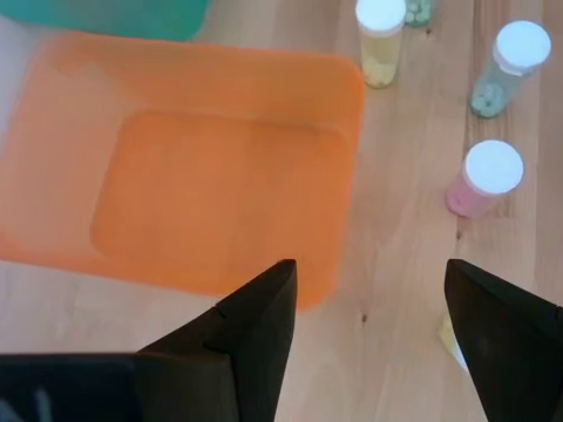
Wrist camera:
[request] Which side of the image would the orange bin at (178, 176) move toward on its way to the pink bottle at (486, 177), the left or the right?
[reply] right
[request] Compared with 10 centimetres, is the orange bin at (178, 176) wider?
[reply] yes
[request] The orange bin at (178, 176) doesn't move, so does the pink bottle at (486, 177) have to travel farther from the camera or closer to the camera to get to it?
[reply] farther
